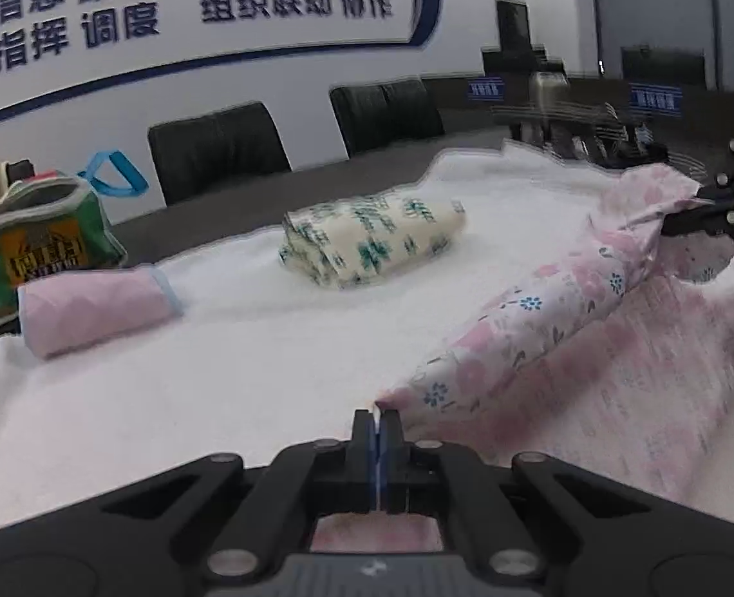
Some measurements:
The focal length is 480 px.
The distance from the camera to the pink floral garment seen at (x=543, y=319) is 0.195m.
Of the point at (x=174, y=169) and the green bag seen at (x=33, y=240), the shallower in depth is the green bag seen at (x=33, y=240).
The folded green-print garment seen at (x=375, y=240) sits 0.473m from the camera.
